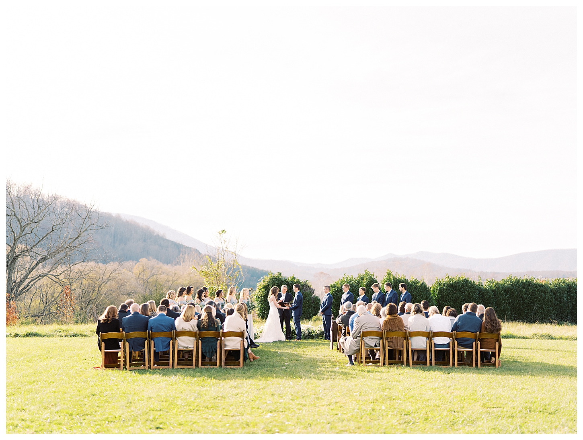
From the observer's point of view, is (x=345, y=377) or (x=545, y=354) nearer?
(x=345, y=377)

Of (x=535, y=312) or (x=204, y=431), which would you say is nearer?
(x=204, y=431)

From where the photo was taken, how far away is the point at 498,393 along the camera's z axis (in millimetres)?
8047

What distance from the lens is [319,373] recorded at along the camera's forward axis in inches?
389

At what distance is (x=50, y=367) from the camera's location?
10.6 meters

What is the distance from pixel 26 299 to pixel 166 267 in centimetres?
2020

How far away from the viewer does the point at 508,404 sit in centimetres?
739

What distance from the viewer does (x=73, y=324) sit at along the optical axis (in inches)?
909

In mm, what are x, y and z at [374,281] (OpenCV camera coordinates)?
(4002, 2970, 22531)

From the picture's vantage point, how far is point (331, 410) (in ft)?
22.9

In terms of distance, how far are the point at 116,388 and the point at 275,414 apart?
3.26 metres

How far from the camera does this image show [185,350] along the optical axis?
10539 mm

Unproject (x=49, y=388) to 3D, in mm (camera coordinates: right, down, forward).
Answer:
(-4319, 3004, 8375)

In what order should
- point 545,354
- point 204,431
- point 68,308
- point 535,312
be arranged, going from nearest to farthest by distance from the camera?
1. point 204,431
2. point 545,354
3. point 535,312
4. point 68,308

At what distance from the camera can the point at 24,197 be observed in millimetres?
38688

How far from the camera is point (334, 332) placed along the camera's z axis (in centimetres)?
1407

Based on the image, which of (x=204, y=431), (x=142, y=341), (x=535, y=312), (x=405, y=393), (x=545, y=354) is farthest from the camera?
(x=535, y=312)

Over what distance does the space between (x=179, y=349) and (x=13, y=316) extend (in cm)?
2535

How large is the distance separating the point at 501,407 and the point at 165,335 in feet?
22.0

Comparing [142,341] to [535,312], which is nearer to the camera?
[142,341]

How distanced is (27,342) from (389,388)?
1312 cm

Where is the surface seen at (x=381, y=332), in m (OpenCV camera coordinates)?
(2.07, 2.57, 10.77)

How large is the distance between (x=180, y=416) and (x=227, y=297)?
761 centimetres
